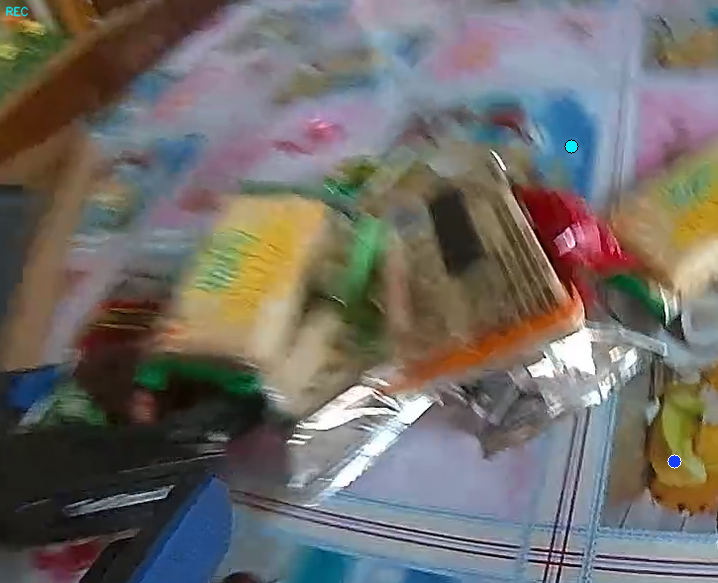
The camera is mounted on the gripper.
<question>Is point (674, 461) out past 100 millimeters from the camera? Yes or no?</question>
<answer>Yes.</answer>
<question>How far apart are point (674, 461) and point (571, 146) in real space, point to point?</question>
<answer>Around 193 millimeters.</answer>
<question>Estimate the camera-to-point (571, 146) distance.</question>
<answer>Around 308 millimeters.</answer>
